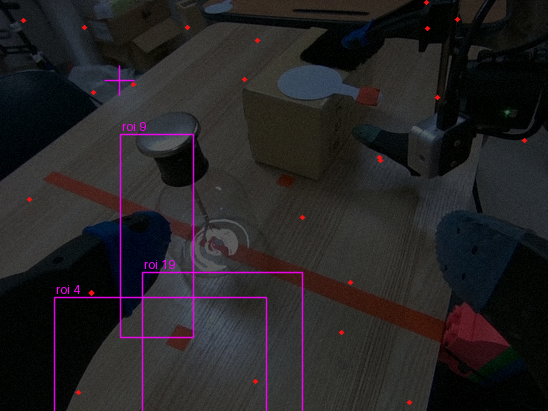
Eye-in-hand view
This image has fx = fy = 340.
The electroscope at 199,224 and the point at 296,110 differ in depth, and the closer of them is the electroscope at 199,224.
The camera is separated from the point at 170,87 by 0.60 m.
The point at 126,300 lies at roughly 0.09 m from the camera.
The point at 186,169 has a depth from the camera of 0.26 m.
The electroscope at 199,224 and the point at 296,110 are 0.16 m apart.
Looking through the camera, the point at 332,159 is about 0.44 m away.
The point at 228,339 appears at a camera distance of 0.30 m.
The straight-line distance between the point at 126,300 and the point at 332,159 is 0.38 m.
